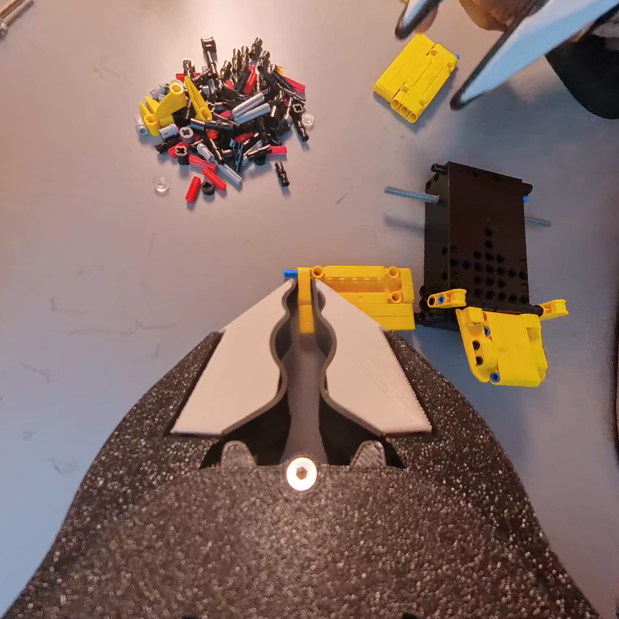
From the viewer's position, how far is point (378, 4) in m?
0.212

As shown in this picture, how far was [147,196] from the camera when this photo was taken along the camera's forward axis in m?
0.152

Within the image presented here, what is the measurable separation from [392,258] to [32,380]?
0.209 meters

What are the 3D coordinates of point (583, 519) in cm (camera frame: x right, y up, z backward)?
(17.7, -13.6, -16.7)

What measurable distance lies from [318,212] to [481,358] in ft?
0.417

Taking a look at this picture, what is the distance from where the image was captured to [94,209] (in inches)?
5.70

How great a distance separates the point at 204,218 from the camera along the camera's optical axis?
156mm

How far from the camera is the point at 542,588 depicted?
0.040m

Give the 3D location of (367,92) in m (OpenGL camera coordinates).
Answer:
(0.043, 0.163, -0.195)

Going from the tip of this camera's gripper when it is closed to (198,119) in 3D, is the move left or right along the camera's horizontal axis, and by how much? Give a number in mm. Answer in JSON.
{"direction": "left", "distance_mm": 66}

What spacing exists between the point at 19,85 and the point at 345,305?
223mm

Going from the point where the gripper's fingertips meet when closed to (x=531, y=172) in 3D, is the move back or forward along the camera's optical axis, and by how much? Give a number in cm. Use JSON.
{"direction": "forward", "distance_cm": 6.0}

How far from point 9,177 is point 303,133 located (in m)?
0.167

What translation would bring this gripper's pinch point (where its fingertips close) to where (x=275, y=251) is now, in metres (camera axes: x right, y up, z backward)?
(-0.021, 0.021, -0.008)

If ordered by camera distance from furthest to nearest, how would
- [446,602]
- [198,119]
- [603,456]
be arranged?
1. [603,456]
2. [198,119]
3. [446,602]

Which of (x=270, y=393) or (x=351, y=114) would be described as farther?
(x=351, y=114)

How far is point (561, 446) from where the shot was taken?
0.174m

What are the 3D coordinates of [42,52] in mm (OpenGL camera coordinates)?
(-158, 152, -153)

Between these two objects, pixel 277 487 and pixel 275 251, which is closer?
pixel 277 487

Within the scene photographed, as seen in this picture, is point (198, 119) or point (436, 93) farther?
point (436, 93)

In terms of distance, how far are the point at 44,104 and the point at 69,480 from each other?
0.203m

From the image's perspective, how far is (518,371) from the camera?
13.3 centimetres

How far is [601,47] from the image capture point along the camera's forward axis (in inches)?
8.85

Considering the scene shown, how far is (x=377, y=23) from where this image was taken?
0.208 m

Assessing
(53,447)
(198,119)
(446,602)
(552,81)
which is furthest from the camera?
(552,81)

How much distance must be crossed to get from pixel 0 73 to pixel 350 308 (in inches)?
9.30

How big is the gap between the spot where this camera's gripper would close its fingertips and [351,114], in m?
0.136
